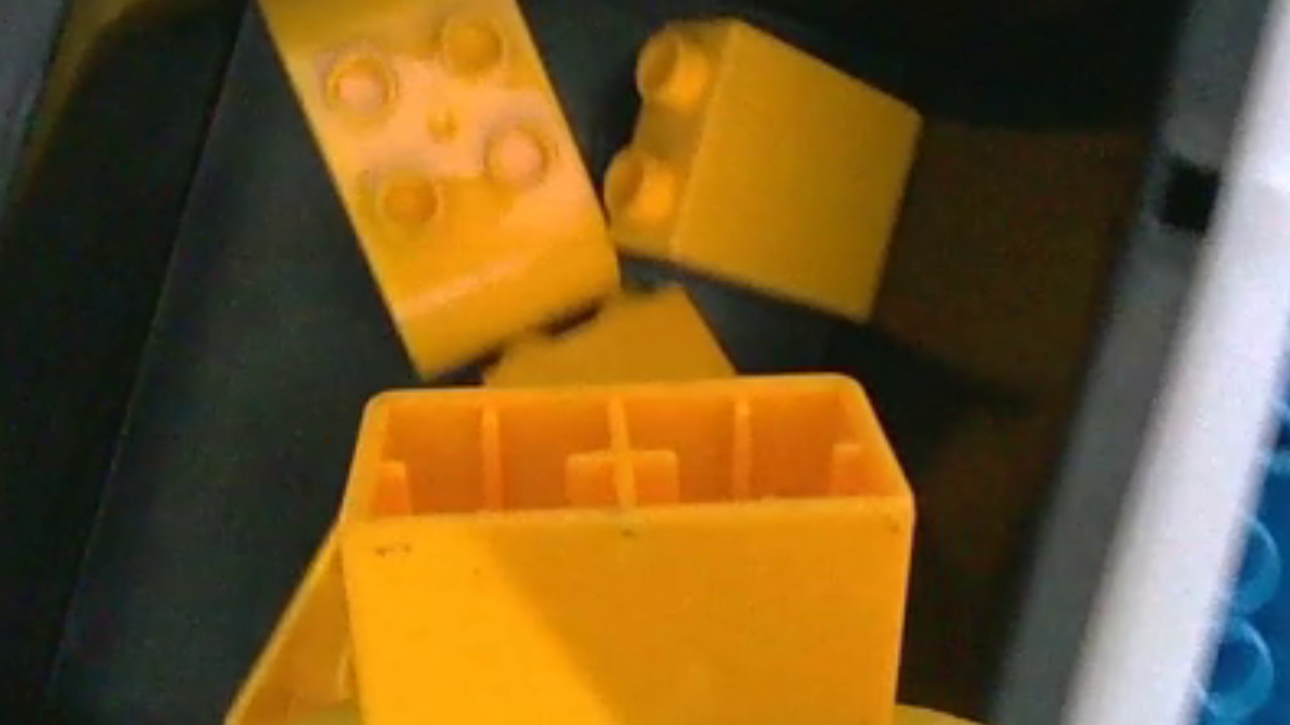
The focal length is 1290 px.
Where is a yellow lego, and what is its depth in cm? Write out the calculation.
Pixel: (762, 171)
Endpoints: (726, 280), (796, 49)
Size in pixels = sqrt((796 - 726)**2 + (280 - 49)**2) = 241 px
Physical size ~ 3.2 cm
Distance = focal length * physical size / size in pixels = 1290 * 3.2 / 241 = 17.1 cm
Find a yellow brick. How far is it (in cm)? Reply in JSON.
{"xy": [648, 334], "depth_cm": 17.8}
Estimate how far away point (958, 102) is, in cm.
17.6
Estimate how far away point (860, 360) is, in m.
0.185
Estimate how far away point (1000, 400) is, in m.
0.142
